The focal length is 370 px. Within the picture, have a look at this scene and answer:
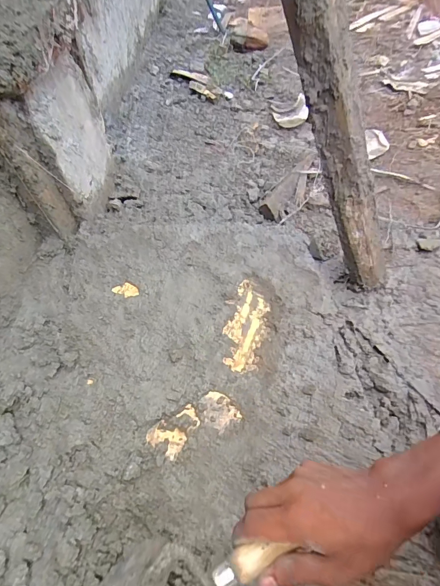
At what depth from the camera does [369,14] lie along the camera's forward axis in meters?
1.669

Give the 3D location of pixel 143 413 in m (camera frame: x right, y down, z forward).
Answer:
(-0.110, 0.170, 0.520)

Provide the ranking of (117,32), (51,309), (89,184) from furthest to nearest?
(117,32)
(89,184)
(51,309)

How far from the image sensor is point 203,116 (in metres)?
1.231

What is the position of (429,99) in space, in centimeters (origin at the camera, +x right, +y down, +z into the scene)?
(60.9, -56.7, 107.5)

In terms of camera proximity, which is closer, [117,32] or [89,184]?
[89,184]

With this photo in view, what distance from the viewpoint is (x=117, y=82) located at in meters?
1.177

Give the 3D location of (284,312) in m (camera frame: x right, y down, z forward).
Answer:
(0.108, 0.033, 0.629)

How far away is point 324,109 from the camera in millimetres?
470

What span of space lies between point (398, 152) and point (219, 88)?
0.739m

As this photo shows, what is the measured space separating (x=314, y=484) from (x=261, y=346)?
0.923ft

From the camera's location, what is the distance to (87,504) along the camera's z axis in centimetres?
44.7

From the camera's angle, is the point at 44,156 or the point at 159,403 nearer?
the point at 159,403

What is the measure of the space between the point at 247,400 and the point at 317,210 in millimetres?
525

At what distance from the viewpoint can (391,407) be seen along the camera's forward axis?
563 mm

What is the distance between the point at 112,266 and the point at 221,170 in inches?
18.79

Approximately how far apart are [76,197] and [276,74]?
1062 millimetres

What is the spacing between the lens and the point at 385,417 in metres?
0.539

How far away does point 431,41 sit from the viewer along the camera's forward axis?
1290 mm

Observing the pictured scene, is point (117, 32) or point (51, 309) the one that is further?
point (117, 32)

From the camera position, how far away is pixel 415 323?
0.653m

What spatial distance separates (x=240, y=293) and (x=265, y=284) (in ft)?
0.163

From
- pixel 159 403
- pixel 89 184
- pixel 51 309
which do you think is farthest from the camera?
pixel 89 184
